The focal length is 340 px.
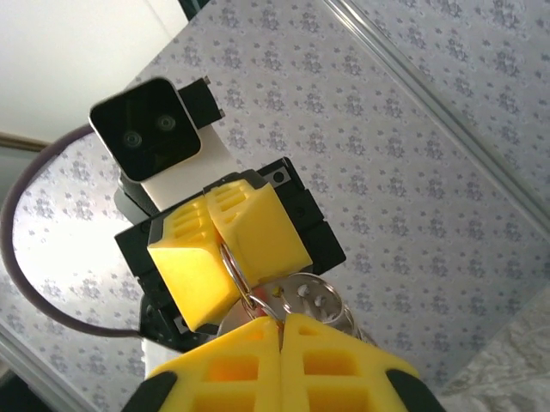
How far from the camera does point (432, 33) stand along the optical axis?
58.9 centimetres

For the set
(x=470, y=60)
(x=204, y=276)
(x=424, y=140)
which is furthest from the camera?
(x=424, y=140)

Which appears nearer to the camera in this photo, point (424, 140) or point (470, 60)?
point (470, 60)

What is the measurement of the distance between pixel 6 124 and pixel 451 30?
250.0cm

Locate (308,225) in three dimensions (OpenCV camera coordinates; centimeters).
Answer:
(1.7, 1.0, 18.0)

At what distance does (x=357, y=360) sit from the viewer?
6.8 centimetres

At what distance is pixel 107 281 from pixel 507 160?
2.958 feet

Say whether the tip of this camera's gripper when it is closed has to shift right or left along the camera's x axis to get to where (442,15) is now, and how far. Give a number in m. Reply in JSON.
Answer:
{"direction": "right", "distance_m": 0.270}

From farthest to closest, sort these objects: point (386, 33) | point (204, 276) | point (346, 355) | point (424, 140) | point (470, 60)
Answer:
point (424, 140) > point (386, 33) > point (470, 60) > point (204, 276) > point (346, 355)

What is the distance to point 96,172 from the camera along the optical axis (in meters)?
0.727

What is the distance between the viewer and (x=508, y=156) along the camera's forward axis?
0.693 m

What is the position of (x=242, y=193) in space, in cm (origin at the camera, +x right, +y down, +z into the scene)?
(-1.3, -0.5, 13.2)

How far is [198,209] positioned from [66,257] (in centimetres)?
73.9

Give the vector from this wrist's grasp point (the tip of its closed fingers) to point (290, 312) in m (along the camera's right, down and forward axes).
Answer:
(0.003, -0.003, 0.009)

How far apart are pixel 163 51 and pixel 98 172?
299mm

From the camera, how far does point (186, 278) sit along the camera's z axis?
10.9 cm

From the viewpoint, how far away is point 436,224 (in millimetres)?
745

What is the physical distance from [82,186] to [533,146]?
2.978ft

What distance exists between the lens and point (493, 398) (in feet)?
1.955

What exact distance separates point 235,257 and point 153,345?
0.736 ft

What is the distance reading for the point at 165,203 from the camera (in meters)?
0.178

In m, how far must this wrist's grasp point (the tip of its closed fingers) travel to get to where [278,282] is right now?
0.018

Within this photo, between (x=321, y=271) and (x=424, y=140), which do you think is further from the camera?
(x=424, y=140)

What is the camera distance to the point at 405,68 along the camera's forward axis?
707 mm

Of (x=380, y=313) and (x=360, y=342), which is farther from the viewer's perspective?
(x=380, y=313)

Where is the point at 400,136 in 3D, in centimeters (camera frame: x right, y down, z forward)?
(27.3, -15.5, 73.6)

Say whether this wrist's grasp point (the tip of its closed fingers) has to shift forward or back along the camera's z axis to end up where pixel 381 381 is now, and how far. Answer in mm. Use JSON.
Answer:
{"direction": "back", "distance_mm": 34}
